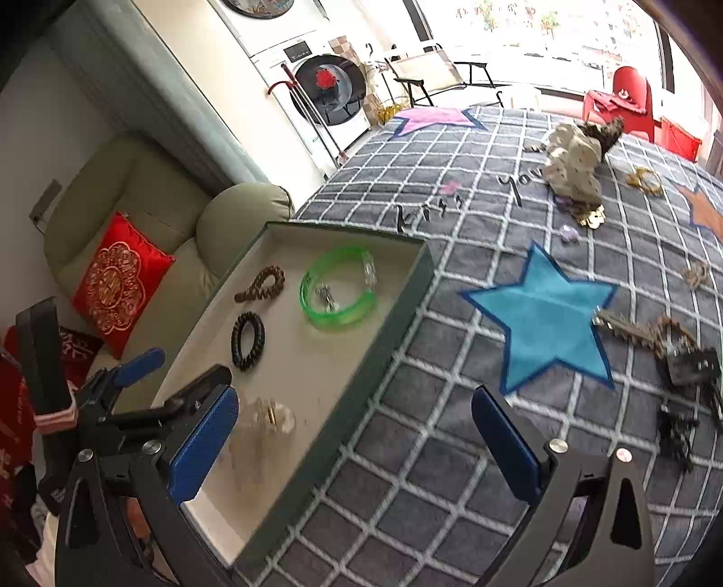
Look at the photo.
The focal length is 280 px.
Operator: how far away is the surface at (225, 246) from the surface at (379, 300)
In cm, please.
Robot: 46.0 cm.
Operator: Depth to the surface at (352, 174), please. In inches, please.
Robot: 14.4 in.
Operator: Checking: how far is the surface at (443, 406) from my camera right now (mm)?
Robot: 167 mm.
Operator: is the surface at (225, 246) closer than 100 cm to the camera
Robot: Yes.
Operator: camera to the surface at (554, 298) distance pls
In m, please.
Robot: 0.169 m.
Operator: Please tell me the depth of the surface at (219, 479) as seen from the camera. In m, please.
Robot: 0.195 m.
